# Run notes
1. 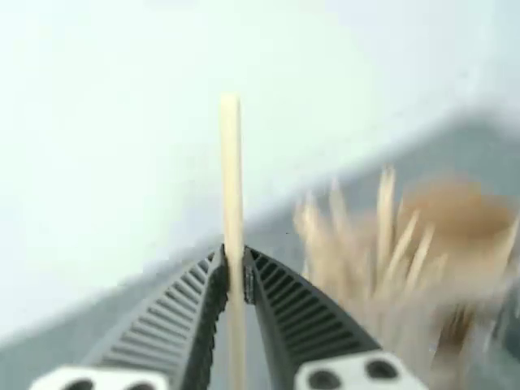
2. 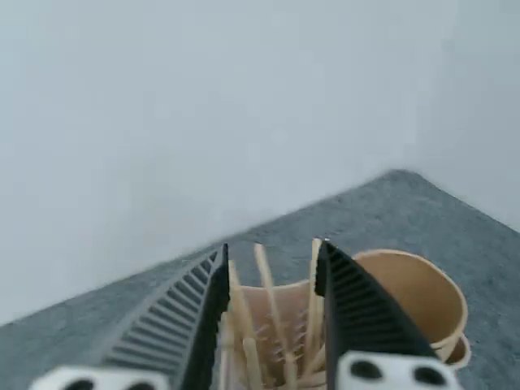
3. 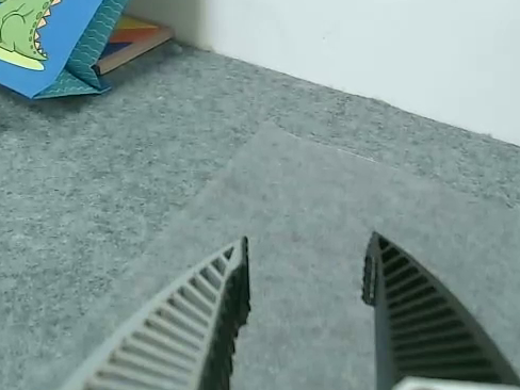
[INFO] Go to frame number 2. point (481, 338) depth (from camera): 40.6 centimetres.
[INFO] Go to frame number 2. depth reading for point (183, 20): 34.0 centimetres.
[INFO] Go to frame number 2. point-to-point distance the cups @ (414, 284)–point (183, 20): 29.6 centimetres.
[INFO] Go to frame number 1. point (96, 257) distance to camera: 45.3 centimetres.
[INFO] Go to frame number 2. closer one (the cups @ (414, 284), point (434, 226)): The cups @ (414, 284).
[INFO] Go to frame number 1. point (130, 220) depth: 45.2 centimetres.
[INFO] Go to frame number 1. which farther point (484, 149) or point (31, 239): Point (484, 149).
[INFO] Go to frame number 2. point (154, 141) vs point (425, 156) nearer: Point (154, 141).
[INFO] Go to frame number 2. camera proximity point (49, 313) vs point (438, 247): Point (49, 313).
